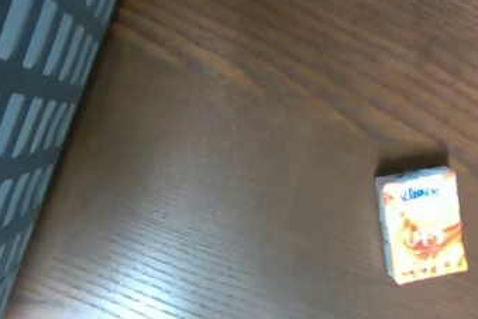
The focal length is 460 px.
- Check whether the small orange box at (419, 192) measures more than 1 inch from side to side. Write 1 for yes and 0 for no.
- 1
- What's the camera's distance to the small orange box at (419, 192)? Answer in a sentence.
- From where the picture was taken, the small orange box at (419, 192) is about 0.312 metres away.
